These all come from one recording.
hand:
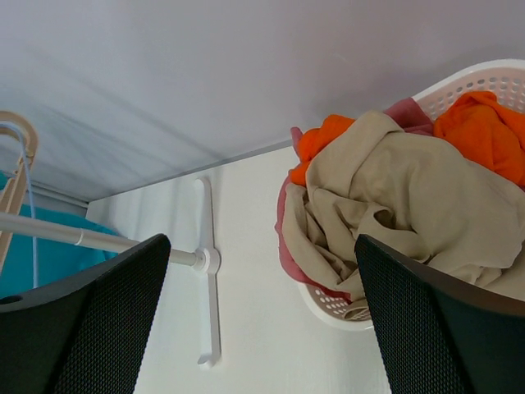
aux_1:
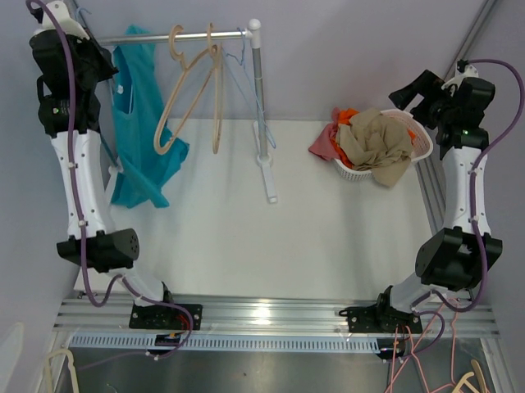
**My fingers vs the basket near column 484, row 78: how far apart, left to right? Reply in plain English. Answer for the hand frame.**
Measured left/right from the fingertips, the basket near column 484, row 78 sits 26.0 centimeters right.

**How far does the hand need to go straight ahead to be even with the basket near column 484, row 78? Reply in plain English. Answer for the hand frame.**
Looking down the gripper's axis, the fingertips are behind the basket near column 484, row 78 by 26.8 centimeters.

